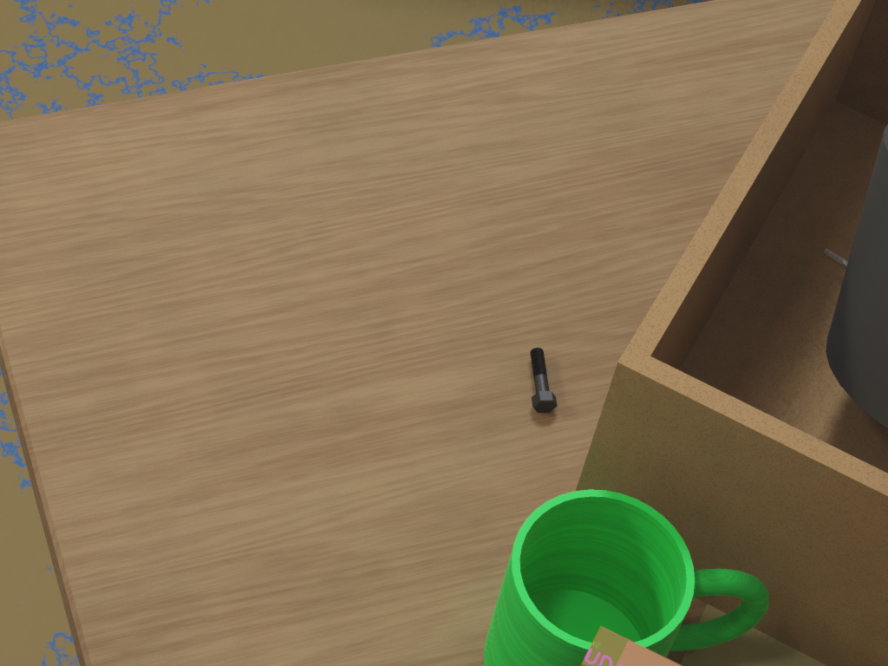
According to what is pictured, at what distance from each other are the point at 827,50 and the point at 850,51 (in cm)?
9.9

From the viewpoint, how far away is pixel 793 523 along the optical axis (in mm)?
747

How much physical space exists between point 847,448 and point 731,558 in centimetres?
10.9

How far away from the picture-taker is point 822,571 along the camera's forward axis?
2.492 ft

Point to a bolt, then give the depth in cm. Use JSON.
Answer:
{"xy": [543, 393], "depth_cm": 85.4}

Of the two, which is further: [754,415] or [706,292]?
[706,292]

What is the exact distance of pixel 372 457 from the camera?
2.743 ft

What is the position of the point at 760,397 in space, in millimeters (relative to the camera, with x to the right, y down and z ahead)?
(139, 28, 874)

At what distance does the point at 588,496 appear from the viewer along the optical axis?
74.6cm

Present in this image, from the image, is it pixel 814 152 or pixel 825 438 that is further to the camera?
pixel 814 152

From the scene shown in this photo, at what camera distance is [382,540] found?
813 millimetres

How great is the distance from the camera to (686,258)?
30.01 inches

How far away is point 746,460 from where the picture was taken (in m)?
0.73

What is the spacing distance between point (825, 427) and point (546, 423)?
12.3 cm

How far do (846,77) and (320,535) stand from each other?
35.9cm

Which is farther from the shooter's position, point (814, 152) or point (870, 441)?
point (814, 152)

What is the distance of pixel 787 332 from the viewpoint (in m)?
0.90

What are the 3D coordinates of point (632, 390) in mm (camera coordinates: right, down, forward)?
(70, 21, 737)
